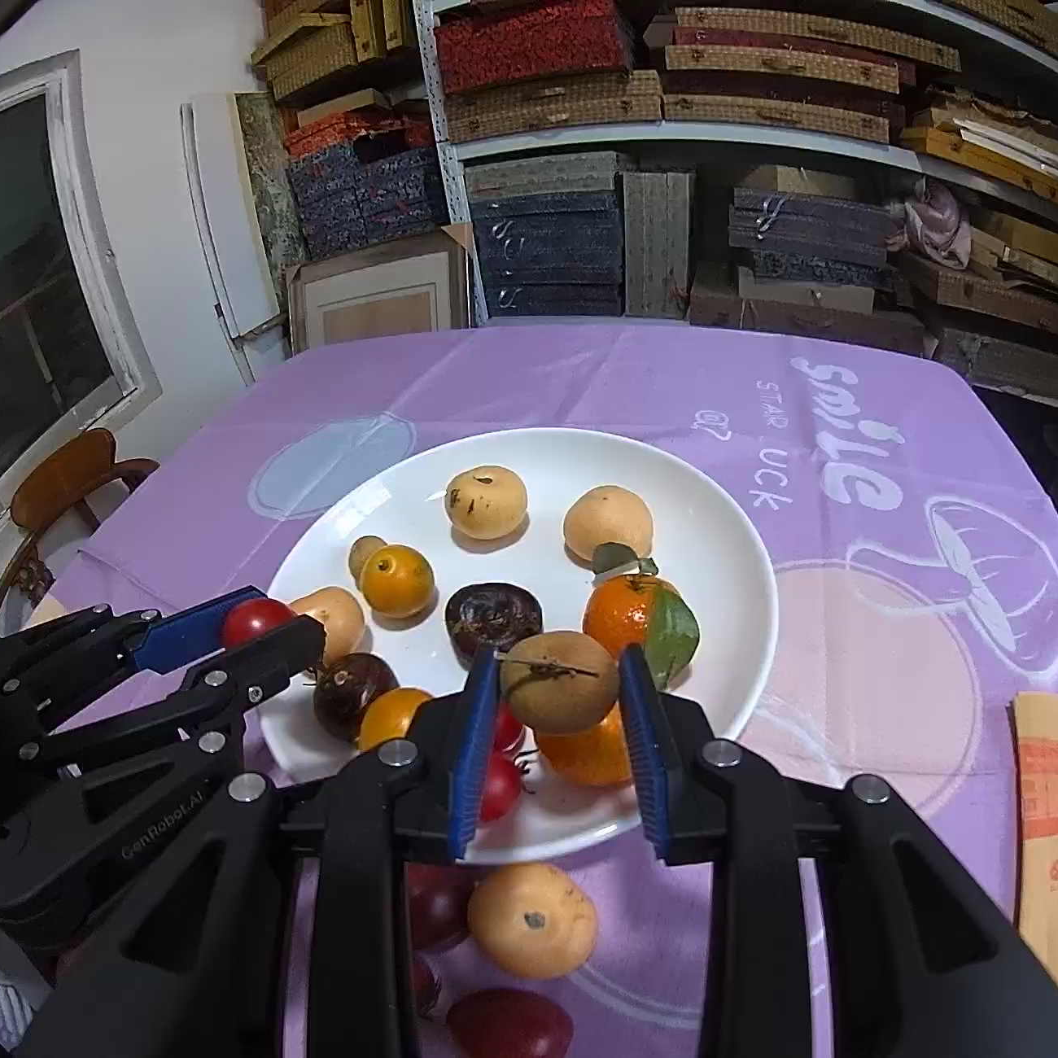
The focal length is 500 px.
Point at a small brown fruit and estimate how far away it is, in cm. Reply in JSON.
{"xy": [548, 699], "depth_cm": 11.5}
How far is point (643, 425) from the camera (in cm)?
38.4
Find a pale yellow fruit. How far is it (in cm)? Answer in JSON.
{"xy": [607, 512], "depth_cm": 25.0}
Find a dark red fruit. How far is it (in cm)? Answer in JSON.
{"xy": [435, 890], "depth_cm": 13.2}
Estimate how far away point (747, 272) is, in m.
1.014
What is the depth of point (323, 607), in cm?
21.2
